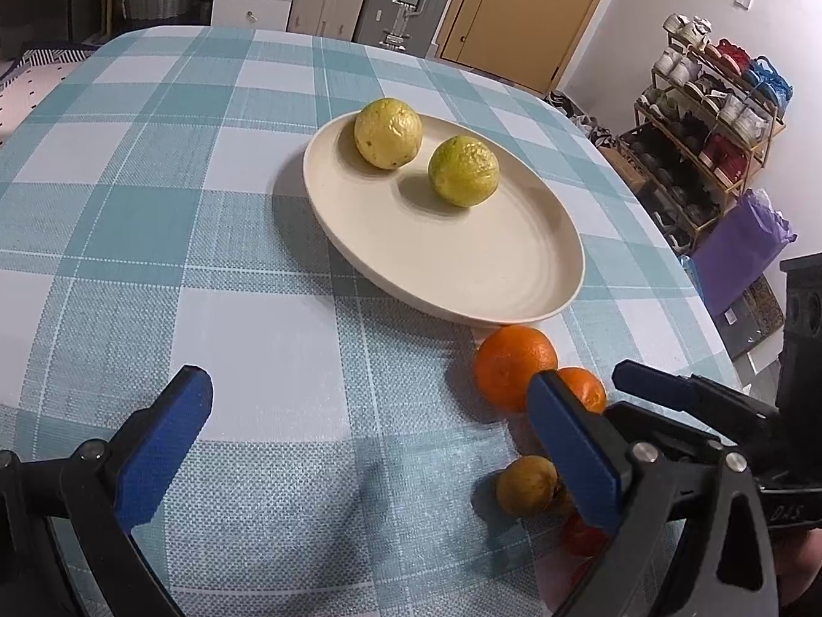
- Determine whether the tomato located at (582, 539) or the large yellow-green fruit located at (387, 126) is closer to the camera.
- The tomato.
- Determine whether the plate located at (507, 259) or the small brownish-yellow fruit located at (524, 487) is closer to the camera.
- The small brownish-yellow fruit.
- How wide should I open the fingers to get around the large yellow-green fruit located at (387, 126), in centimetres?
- 4.5 cm.
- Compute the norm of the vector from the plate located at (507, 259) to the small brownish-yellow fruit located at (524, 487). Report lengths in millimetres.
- 151 mm.
